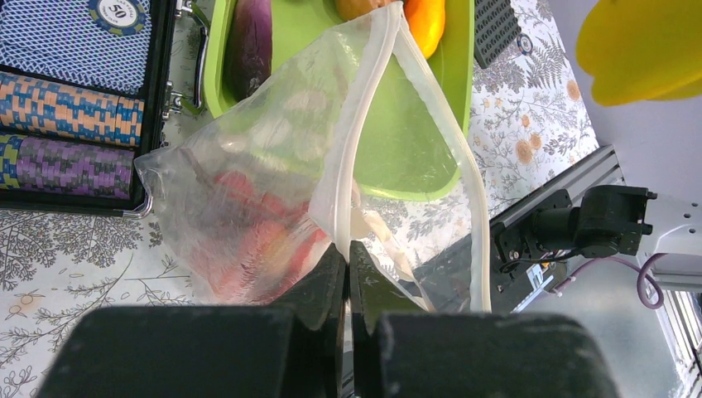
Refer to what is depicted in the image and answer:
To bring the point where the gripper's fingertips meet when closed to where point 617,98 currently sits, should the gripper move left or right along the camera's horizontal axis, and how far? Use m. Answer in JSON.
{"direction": "right", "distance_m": 0.107}

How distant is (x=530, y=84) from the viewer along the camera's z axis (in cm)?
61.1

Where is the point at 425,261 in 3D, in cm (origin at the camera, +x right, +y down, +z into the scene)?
(9.3, 7.5, 45.3)

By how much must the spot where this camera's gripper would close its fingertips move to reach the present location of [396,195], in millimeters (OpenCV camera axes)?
(46, -26, 213)

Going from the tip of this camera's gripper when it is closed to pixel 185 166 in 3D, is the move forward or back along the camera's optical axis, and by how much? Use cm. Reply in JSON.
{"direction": "forward", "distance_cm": 13.8}

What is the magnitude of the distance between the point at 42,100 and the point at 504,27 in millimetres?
608

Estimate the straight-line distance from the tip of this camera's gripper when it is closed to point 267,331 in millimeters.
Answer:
117

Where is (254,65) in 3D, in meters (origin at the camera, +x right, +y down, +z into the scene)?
(-0.092, -0.128, 0.332)

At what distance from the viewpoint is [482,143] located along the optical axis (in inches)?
21.01

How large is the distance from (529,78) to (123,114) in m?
0.608

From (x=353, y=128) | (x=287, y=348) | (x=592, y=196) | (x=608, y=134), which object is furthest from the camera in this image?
(x=608, y=134)

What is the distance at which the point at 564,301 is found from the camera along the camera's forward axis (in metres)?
0.579

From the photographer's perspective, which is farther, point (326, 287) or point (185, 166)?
point (185, 166)

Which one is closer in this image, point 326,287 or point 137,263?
point 326,287

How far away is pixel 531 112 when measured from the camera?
603mm

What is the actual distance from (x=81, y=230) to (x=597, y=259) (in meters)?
0.756

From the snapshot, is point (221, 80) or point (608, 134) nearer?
point (221, 80)

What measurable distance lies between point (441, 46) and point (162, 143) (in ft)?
1.154

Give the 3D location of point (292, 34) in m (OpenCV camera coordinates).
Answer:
(-0.068, -0.189, 0.398)

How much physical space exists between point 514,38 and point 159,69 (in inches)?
21.57

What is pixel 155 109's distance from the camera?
11.47 inches

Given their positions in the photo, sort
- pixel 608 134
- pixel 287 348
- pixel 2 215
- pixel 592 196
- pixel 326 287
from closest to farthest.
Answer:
pixel 287 348 < pixel 326 287 < pixel 2 215 < pixel 592 196 < pixel 608 134

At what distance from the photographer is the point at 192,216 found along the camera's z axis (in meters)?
0.300

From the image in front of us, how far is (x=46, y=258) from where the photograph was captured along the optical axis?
0.276m

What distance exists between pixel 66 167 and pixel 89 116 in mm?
42

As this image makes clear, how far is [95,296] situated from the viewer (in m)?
0.288

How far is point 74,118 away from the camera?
0.259 metres
